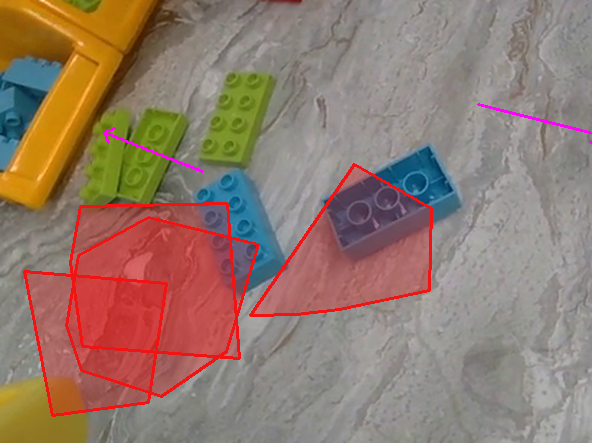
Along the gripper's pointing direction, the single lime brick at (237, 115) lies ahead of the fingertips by 27 cm.
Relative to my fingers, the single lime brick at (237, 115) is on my left.
